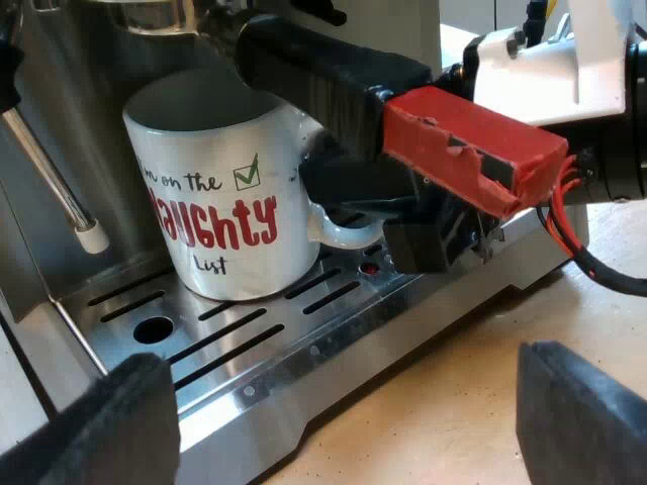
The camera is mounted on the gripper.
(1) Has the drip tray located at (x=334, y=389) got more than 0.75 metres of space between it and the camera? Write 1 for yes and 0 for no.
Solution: 0
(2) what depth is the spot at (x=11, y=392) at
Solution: 0.281 metres from the camera.
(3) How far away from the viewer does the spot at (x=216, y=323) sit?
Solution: Looks like 0.303 metres.
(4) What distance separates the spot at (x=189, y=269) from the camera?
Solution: 0.305 metres.
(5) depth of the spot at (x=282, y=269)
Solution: Close to 0.297 metres.
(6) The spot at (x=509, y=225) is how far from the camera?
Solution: I'd say 0.358 metres.
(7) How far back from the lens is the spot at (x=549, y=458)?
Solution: Its depth is about 0.105 metres.
